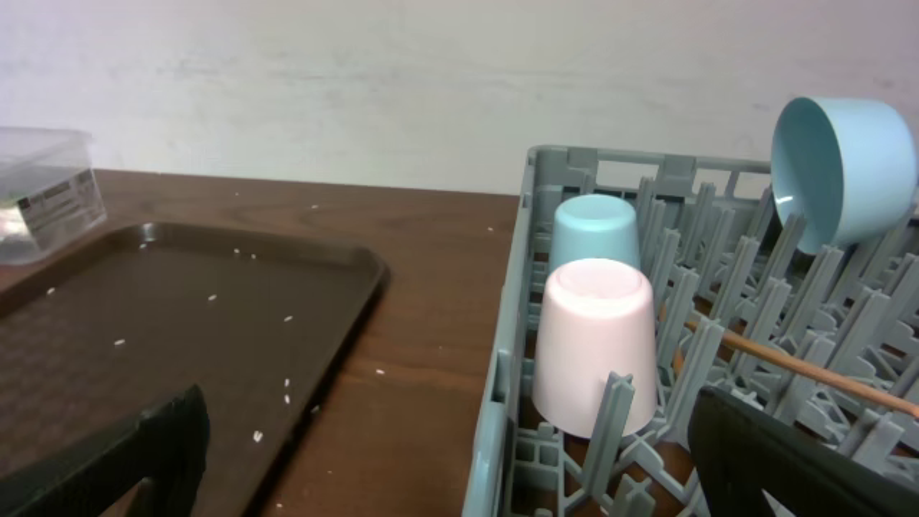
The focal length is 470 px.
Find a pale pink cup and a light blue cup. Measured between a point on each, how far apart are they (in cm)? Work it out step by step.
Pale pink cup: at (595, 342), depth ≈ 23.6 cm
Light blue cup: at (595, 231), depth ≈ 30.5 cm
Gap across the image ≈ 6.3 cm
Depth gap = 30.5 − 23.6 = 6.9 cm
Distance = √(gap across the image² + depth gap²) = √(6.3² + 6.9²) = 9.3 cm
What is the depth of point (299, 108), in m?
0.595
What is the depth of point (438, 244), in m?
0.499
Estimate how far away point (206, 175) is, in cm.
65.7
